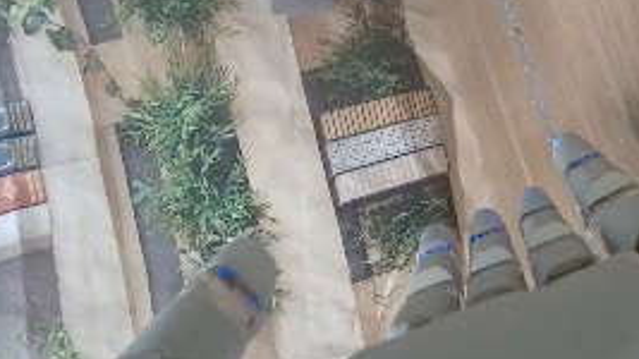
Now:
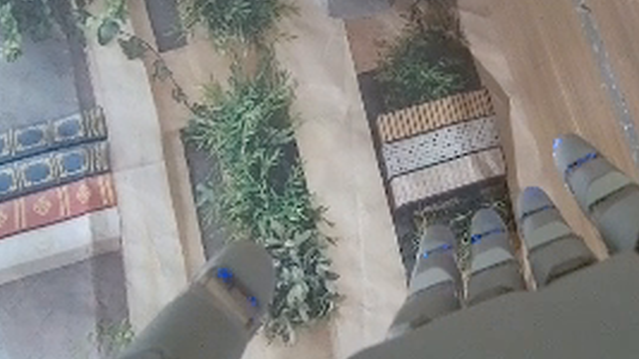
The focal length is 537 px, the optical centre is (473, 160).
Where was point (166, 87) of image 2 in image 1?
[99, 80]
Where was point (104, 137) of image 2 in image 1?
[31, 132]
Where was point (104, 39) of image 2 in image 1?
[30, 29]
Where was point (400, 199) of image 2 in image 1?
[344, 197]
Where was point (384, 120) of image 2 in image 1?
[328, 119]
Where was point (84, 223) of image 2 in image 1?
[11, 221]
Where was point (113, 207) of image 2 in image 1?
[43, 204]
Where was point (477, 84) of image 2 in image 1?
[421, 85]
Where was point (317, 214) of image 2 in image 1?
[259, 211]
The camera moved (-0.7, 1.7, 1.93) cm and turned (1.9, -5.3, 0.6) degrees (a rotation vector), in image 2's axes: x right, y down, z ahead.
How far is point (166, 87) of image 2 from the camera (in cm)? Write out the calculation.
Match in image 1: (99, 80)
Lens distortion: small
Without the rotation = (99, 80) rotated by (-1.9, 5.3, -0.6) degrees = (169, 106)
Shift in y = 106 - 87 = 19 px
Pixels from centre = 106 - 160 = -54 px
Depth = (focal length * move down - pixels from centre * move ahead) / shift = (537 * 1.7 - (-54) * 1.93) / 19 = (912.9 - (-104.22)) / 19 = 1017.12 / 19 = 53.5 cm
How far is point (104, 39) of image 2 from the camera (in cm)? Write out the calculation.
Match in image 1: (30, 29)
Lens distortion: small, but non-square pixels can throw off triangulation
Depth by eye: about 53.7 cm
